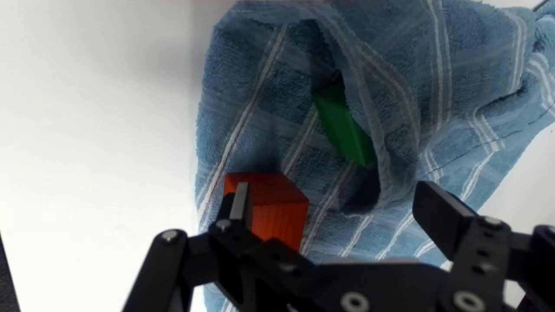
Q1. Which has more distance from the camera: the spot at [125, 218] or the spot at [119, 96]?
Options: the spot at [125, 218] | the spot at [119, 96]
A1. the spot at [125, 218]

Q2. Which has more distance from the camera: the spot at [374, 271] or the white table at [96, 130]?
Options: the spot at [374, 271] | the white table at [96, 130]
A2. the white table at [96, 130]

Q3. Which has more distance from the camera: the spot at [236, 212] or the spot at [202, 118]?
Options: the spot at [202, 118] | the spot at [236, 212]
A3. the spot at [202, 118]

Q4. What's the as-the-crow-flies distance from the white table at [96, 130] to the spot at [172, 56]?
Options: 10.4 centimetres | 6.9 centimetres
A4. 6.9 centimetres

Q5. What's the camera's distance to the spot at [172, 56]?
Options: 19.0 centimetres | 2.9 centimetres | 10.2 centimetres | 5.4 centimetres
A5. 19.0 centimetres

